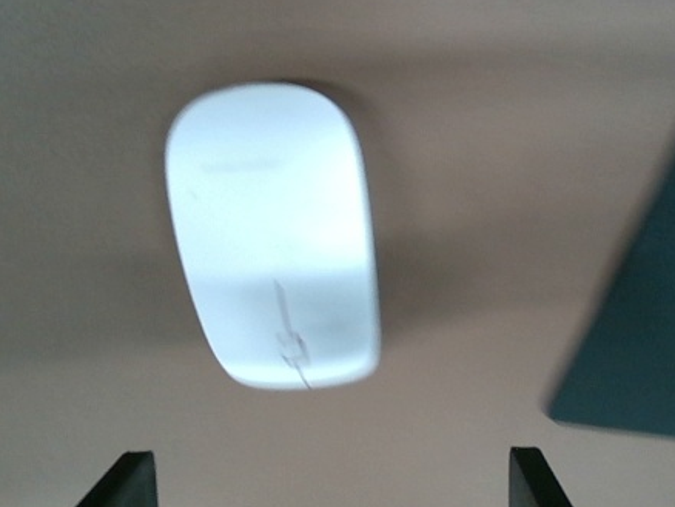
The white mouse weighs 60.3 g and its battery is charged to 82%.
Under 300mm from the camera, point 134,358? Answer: Yes.
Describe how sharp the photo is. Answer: Soft and slightly blurry.
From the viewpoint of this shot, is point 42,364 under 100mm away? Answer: No.
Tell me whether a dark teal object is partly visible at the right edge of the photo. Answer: Yes, a dark teal object is partly visible at the right edge.
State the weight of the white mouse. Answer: The white mouse weighs 60.3 g.
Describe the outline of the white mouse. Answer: The white mouse has an elongated, rounded outline.
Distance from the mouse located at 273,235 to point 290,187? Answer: 17mm.
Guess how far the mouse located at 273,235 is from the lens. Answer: 195mm.
